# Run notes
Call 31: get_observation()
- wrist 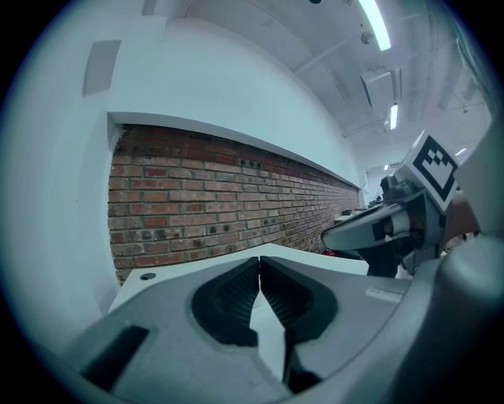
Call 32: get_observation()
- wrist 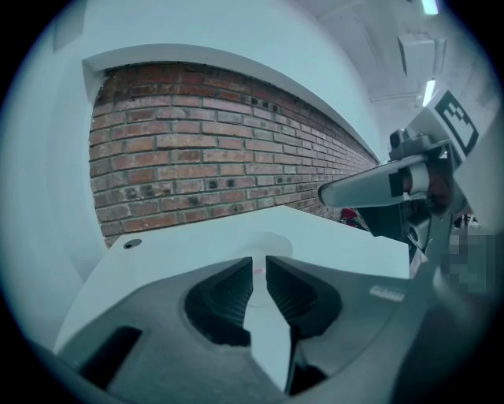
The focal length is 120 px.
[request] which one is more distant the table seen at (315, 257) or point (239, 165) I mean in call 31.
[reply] Point (239, 165)
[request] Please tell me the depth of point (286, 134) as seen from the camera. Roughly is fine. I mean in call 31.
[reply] 33 inches
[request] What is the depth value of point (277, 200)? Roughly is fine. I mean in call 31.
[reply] 36 inches
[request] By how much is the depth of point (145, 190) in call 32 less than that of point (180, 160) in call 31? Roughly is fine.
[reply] 8 inches
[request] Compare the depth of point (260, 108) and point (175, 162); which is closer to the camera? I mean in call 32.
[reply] Point (175, 162)
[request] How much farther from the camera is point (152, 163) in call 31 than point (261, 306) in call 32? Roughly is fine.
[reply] 12 inches
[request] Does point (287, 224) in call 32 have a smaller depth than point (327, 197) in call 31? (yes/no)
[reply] Yes
